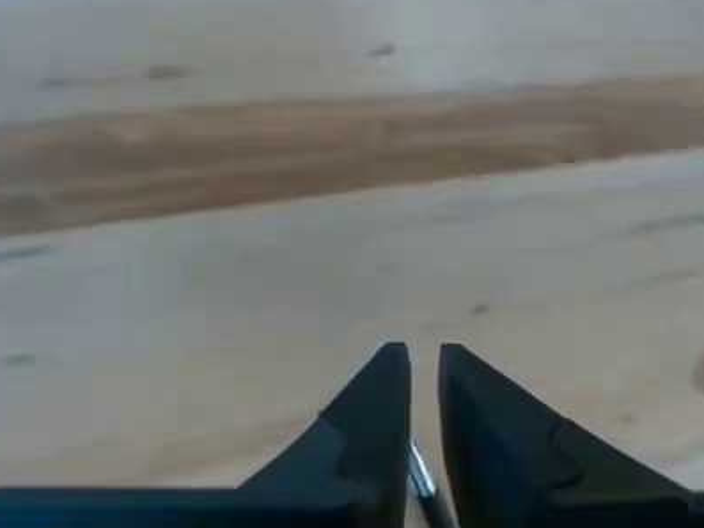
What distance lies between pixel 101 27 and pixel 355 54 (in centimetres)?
4.0

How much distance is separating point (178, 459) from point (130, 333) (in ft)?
0.109

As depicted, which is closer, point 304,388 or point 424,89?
point 424,89

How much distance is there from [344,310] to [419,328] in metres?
0.018

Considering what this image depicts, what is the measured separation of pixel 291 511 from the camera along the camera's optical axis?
0.034 metres

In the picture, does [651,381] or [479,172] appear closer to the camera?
[479,172]

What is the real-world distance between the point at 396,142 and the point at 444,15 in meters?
0.023

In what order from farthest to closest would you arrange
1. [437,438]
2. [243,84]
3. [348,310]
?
[437,438] > [348,310] > [243,84]

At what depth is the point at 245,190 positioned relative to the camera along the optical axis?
0.106 meters

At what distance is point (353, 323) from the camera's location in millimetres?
122

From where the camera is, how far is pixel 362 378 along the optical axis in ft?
0.287

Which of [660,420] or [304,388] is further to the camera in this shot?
[660,420]

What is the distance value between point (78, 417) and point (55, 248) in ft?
0.121

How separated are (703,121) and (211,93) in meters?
0.101

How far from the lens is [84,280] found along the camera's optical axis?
0.106 metres

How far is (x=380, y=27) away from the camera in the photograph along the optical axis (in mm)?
98

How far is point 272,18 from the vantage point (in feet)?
0.311

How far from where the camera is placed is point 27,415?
0.115 metres

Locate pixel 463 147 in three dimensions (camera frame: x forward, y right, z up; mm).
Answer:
(111, 22, 22)

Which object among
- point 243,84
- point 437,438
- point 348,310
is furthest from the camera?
point 437,438

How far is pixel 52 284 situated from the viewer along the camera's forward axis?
0.105 m

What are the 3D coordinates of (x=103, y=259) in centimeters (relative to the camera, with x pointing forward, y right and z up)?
(10.6, -4.5, 0.1)

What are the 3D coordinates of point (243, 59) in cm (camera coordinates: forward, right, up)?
(9.6, -1.8, 3.4)
